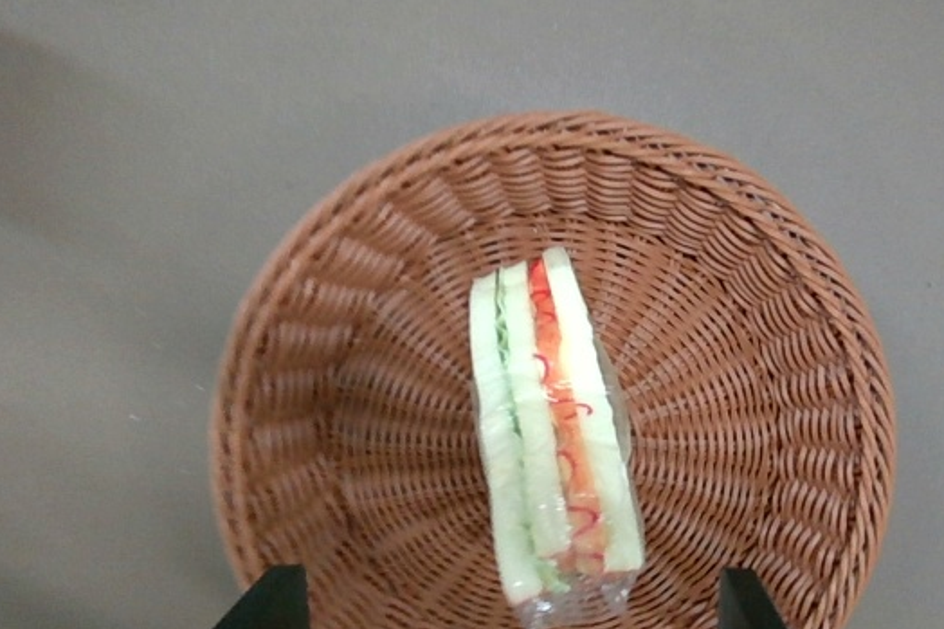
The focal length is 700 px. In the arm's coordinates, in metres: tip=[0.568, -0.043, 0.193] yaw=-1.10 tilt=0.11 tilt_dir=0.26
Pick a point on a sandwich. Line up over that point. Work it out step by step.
Sandwich: pixel (550, 429)
Going straight down, the gripper lands at: (528, 496)
Offset right in the image ~ 0.007 m
Offset up in the image ~ 0.020 m
Image right, in the arm's axes = (cos(yaw), sin(yaw)) = (cos(-1.10), sin(-1.10)) = (0.454, -0.891)
Image up, in the arm's axes = (-sin(yaw), cos(yaw)) = (0.891, 0.454)
Move = offset right * image right + offset up * image up = 0.007 * (0.454, -0.891) + 0.020 * (0.891, 0.454) = (0.021, 0.003) m
New position = tip + move = (0.568, -0.043) + (0.021, 0.003) = (0.589, -0.040) m
Distance to move = sqrt(0.021**2 + 0.003**2) = 0.021 m
Lined up already (within 0.02 m)? 0.021 >= 0.02, so no
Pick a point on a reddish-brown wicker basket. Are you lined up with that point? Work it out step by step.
Reddish-brown wicker basket: pixel (764, 273)
Going straight down, the gripper lands at: (528, 496)
Offset right in the image ~ 0.103 m
Offset up in the image ~ 0.078 m
Image right, in the arm's axes = (cos(yaw), sin(yaw)) = (cos(-1.10), sin(-1.10)) = (0.454, -0.891)
Image up, in the arm's axes = (-sin(yaw), cos(yaw)) = (0.891, 0.454)
Move = offset right * image right + offset up * image up = 0.103 * (0.454, -0.891) + 0.078 * (0.891, 0.454) = (0.116, -0.056) m
New position = tip + move = (0.568, -0.043) + (0.116, -0.056) = (0.684, -0.099) m
Distance to move = sqrt(0.116**2 + (-0.056)**2) = 0.129 m
Lined up (within 0.02 m)? 0.129 >= 0.02, so no
